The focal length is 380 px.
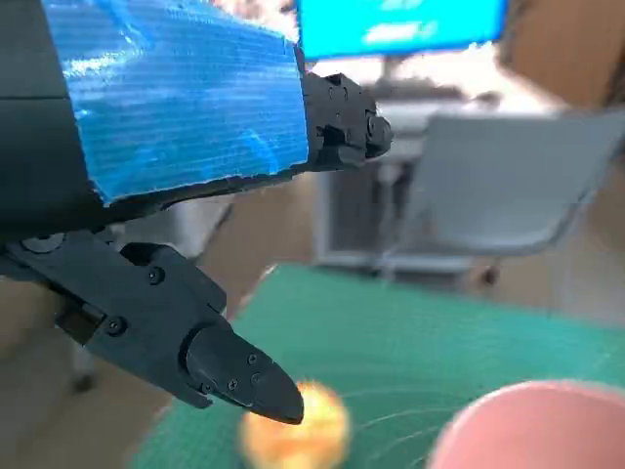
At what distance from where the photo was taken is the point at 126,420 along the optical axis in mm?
1109

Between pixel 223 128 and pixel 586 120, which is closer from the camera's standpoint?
pixel 223 128

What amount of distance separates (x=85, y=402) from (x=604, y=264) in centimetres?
189.1

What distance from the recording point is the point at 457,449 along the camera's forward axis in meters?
0.23

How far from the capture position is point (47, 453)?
1032 millimetres

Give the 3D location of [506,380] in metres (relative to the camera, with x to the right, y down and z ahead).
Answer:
(0.183, 0.135, 0.356)

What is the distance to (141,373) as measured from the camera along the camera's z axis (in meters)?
0.08

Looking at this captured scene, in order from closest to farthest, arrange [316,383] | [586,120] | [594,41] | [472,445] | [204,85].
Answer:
[204,85] < [472,445] < [316,383] < [586,120] < [594,41]

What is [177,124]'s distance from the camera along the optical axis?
62 mm

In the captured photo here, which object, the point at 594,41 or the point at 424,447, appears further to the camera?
the point at 594,41

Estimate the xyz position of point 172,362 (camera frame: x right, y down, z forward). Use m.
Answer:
(-0.031, 0.028, 0.085)

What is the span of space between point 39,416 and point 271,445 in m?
1.22

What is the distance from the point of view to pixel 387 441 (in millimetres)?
309

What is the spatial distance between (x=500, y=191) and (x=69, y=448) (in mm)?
1291

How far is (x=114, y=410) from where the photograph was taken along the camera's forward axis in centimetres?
113.1

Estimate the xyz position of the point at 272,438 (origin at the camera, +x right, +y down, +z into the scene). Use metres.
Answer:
(-0.027, 0.141, 0.267)

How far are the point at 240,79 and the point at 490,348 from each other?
401mm

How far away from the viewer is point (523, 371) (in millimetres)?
364

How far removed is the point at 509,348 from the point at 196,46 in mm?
420

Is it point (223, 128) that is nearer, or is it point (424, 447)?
point (223, 128)

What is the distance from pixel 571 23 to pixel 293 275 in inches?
95.98

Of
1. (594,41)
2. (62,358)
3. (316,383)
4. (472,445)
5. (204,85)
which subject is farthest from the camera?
(594,41)

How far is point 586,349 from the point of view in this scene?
0.38 m
